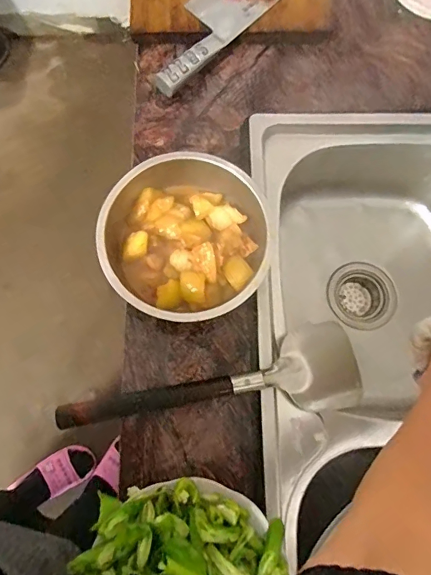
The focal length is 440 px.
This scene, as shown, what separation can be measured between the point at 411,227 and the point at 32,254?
40.66 inches

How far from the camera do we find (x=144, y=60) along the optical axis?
0.600 meters

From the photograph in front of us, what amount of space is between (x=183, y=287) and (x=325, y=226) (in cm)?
34.6

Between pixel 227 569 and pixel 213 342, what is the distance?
220 mm

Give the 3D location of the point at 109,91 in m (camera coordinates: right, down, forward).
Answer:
(-0.351, -0.648, 1.401)

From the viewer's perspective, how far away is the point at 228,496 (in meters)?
0.464

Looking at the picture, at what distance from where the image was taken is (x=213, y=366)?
20.88 inches

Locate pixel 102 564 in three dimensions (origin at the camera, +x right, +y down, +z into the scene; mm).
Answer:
(-110, 265, 438)

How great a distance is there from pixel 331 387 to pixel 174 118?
1.294ft

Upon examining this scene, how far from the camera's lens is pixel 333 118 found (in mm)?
598

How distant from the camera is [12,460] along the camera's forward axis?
1.183m

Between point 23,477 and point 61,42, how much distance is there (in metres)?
1.359

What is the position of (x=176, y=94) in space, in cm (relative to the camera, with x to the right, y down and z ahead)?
(-5.4, -26.6, 59.1)

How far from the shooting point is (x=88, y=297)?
1299 millimetres

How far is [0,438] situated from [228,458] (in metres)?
0.951

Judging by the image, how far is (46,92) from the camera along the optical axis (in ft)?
4.617

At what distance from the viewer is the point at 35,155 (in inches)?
53.87

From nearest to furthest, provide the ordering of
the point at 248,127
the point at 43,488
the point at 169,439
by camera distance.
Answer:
the point at 169,439
the point at 248,127
the point at 43,488

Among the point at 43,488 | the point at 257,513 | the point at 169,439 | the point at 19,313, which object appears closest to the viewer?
the point at 257,513

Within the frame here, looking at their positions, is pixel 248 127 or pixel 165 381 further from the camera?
pixel 248 127

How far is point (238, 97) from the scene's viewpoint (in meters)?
0.594

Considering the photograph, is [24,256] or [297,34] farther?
[24,256]
